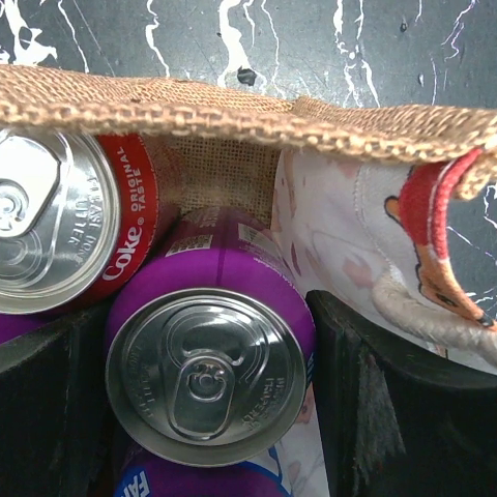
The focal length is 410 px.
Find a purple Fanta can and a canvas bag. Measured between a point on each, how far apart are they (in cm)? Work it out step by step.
Purple Fanta can: pixel (210, 333), depth ≈ 9.9 cm
Canvas bag: pixel (427, 155), depth ≈ 5.8 cm
Gap in the image plane ≈ 4.7 cm
Depth gap = 9.9 - 5.8 = 4.1 cm
Distance = √(gap in the image plane² + depth gap²) = √(4.7² + 4.1²) = 6.2 cm
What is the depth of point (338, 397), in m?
0.082
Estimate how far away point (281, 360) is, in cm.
10.2
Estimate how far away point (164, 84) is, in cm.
18.5
